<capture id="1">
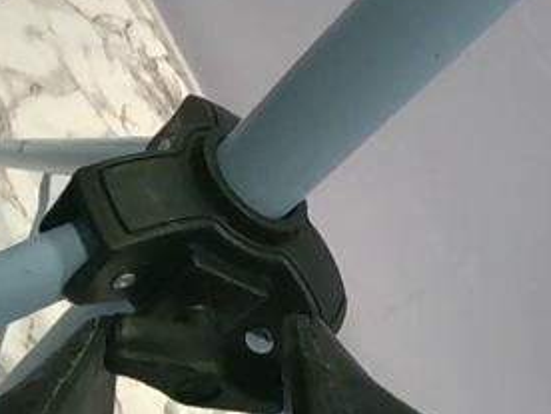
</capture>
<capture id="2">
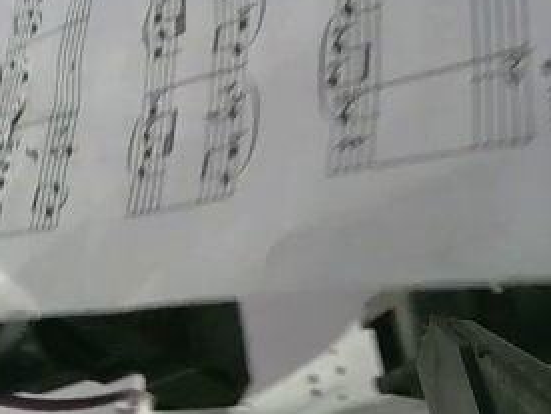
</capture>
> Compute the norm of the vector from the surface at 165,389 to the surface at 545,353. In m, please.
Roughly 0.245 m
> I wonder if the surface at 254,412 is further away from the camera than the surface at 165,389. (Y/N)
Y
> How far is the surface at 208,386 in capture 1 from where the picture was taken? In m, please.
Roughly 0.144 m
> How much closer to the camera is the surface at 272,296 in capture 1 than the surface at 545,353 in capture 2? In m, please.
0.355 m
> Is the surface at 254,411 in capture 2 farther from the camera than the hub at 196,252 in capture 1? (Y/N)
Y
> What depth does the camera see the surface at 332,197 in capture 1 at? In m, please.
Roughly 0.586 m
